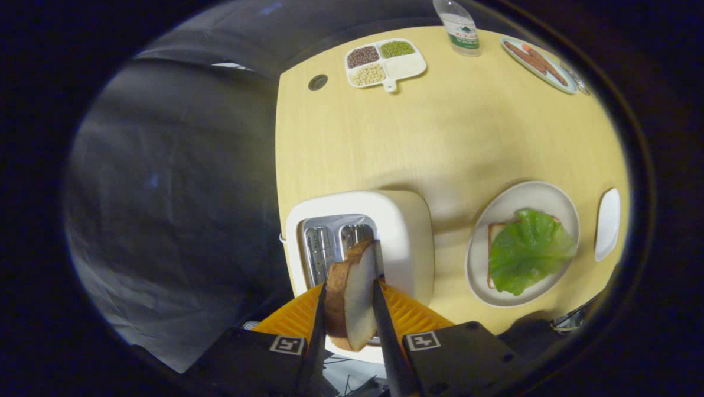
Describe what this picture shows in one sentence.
A gripper holds a slice of bread by a white toaster on a light wooden table, with a lettuce-topped slice of bread on a plate, a sectioned dish of beans, a bottle and other plates around it.
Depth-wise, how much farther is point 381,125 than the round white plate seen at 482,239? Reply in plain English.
About 4 inches.
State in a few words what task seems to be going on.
Making a sandwich with toasted bread
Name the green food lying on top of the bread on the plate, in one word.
Lettuce
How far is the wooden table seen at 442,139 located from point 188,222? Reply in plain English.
It's about 26 inches.
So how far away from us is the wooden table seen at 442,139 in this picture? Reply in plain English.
I'd estimate 11 inches.
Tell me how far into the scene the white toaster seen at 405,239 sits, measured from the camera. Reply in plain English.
Maybe 5 inches.
